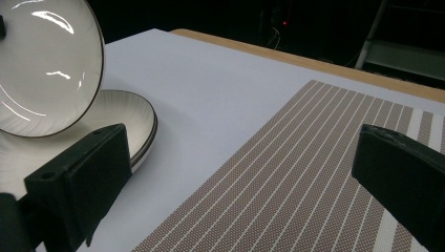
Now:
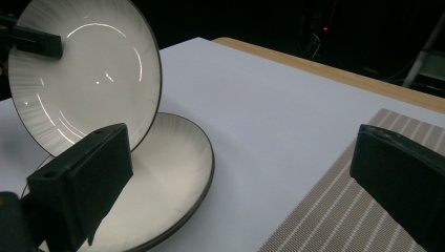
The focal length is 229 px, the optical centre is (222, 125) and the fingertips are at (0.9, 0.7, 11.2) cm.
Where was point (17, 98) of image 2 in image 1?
out of view
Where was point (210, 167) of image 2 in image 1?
[151, 129]
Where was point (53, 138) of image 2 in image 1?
[2, 114]
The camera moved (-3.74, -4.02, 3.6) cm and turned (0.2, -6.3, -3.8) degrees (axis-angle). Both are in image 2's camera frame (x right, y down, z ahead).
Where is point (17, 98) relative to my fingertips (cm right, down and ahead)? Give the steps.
Same point in image 1: out of view, so can't triangulate
Estimated depth ≈ 24.0 cm
Right of the camera ≈ -21.7 cm
Down from the camera ≈ -2.9 cm
From the fingertips = (right, down, depth) - fingertips = (-21.7, -2.9, 24.0) - (0.9, 0.7, 11.2) = (-22.6, -3.6, 12.8) cm
Between the fingers? no
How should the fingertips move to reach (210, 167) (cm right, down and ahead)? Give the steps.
Same point in image 1: (151, 129)
Lens distortion: small
Without the rotation = (151, 129) rotated by (-0.2, 6.3, 3.8) degrees = (178, 126)
Disparity in y = 126 - 167 = -41 px
Pixels from centre = 126 - 125 = 1 px
Depth = (focal length × move down - pixels from centre × move ahead) / disparity = (229 × (-4.02) - 1 × 3.6) / (-41) = (-920.58 - 3.6) / (-41) = -924.18 / (-41) = 22.5 cm
Right of the camera = (x - centre x) × depth / focal length = (210 - 222) × 22.5 / 229 = -1.2 cm
Down from the camera = (y - centre y) × depth / focal length = (167 - 125) × 22.5 / 229 = 4.1 cm
From the fingertips = (right, down, depth) - fingertips = (-1.2, 4.1, 22.5) - (0.9, 0.7, 11.2) = (-2.1, 3.4, 11.3) cm
Between the fingers? no
